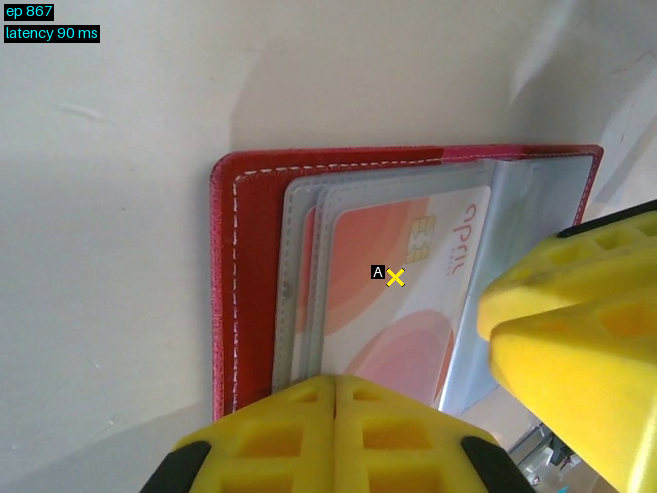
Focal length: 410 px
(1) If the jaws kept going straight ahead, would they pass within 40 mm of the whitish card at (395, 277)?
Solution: yes
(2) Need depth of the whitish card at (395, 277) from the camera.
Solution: 93 mm
